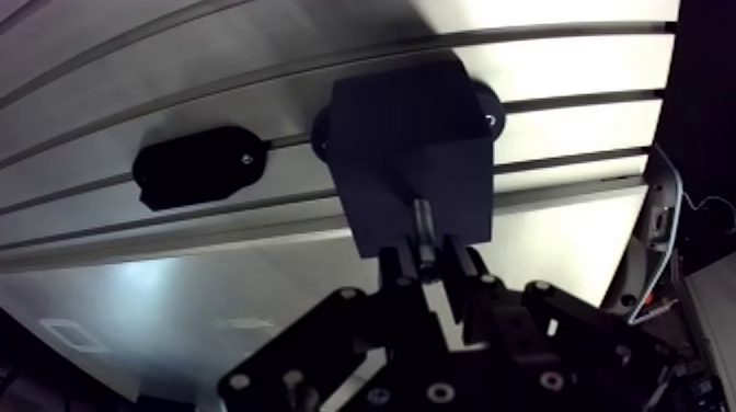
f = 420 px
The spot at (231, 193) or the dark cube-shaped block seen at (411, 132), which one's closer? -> the dark cube-shaped block seen at (411, 132)
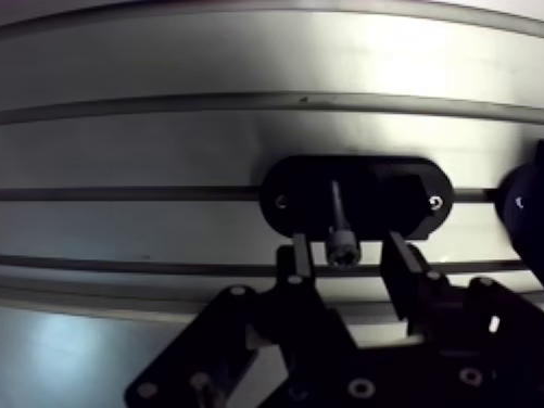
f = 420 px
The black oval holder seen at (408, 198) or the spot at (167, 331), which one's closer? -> the black oval holder seen at (408, 198)
